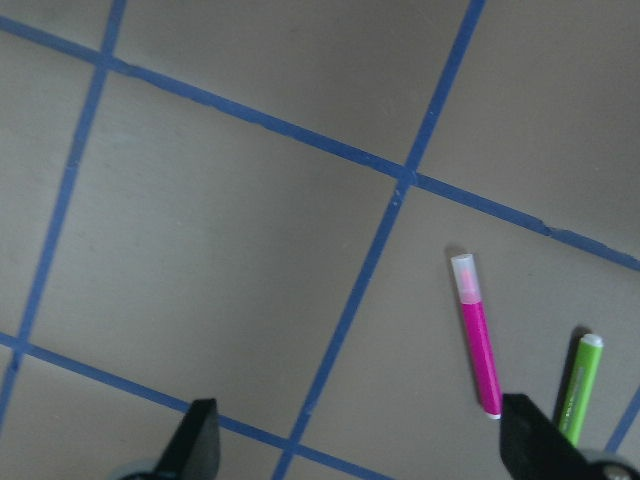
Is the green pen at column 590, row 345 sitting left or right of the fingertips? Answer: right
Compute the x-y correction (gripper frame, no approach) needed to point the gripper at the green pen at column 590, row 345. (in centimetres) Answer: right 18.8, down 4.1
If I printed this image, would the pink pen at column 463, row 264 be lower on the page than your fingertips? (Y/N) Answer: N.
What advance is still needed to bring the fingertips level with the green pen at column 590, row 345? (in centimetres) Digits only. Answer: 18.3
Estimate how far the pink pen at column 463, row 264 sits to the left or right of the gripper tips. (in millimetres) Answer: right 93
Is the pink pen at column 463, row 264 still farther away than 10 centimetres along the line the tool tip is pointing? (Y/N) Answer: Y.
